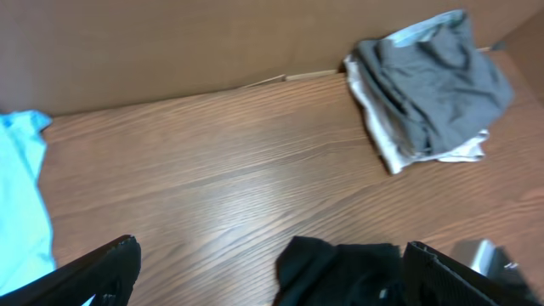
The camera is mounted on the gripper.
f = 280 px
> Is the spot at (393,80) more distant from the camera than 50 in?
No
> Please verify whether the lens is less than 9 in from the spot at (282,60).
No
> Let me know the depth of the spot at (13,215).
14.9 in, roughly.
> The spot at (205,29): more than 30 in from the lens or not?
No
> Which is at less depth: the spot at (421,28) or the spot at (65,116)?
The spot at (65,116) is closer.
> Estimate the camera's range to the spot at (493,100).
I'd estimate 22.1 in.
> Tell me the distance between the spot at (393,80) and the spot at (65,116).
Somewhere around 23.1 in.
